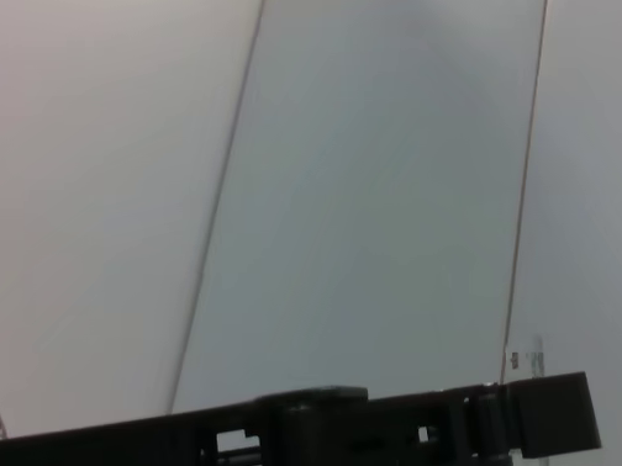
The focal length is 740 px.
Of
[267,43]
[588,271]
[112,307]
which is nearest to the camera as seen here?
[588,271]

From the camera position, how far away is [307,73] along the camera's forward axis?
86.8 centimetres

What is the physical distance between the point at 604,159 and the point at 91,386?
0.543 metres

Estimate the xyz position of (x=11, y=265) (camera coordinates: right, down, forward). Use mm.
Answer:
(-294, 33, 758)

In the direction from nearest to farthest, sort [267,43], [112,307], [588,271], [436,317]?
[588,271] → [436,317] → [112,307] → [267,43]

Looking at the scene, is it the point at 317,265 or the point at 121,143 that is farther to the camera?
the point at 121,143

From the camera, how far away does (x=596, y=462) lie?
46.9 cm

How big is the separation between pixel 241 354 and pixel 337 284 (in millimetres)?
138

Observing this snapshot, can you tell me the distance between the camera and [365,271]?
0.686 metres

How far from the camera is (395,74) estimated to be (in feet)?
2.480

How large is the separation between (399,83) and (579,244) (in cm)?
28.3

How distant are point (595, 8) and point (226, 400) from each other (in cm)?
49.7

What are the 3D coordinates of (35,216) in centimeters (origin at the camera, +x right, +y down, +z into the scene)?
(-27.9, -1.6, 78.0)

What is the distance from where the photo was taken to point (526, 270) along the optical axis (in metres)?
0.563

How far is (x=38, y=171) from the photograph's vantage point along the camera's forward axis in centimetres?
78.9

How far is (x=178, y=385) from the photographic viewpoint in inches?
32.73

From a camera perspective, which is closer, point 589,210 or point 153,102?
point 589,210

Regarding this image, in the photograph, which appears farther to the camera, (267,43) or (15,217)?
(267,43)

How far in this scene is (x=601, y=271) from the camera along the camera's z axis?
518 millimetres

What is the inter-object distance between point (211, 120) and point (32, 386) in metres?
0.368

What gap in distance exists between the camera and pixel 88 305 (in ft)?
2.606

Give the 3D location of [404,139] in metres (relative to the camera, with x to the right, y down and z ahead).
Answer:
(0.089, -0.089, 0.714)

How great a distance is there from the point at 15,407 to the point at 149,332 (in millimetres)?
153
